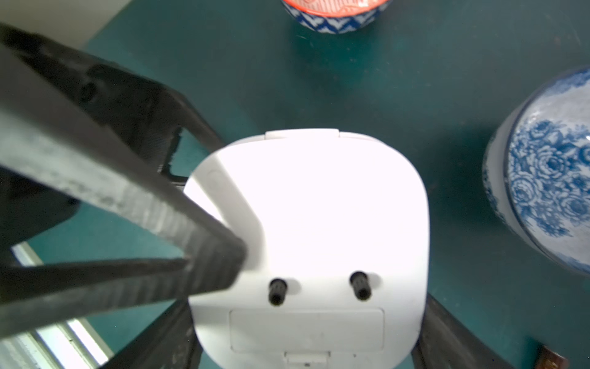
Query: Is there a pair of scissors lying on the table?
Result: No, there are no scissors in view.
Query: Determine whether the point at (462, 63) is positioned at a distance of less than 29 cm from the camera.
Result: Yes.
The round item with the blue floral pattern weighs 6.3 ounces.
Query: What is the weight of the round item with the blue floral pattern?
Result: It weighs 6.3 ounces.
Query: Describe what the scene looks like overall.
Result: A black gripper reaches in from the left over a dark green surface, next to a white plastic device with rounded corners and two black pegs. A round item with a blue floral pattern sits on the right. Part of a red, white and blue patterned item shows at the top.
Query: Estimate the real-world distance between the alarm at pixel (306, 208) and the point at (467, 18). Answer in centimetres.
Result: 24.1 cm.
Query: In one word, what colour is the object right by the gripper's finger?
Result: White
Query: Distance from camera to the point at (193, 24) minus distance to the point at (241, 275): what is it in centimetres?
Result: 13.9 cm.
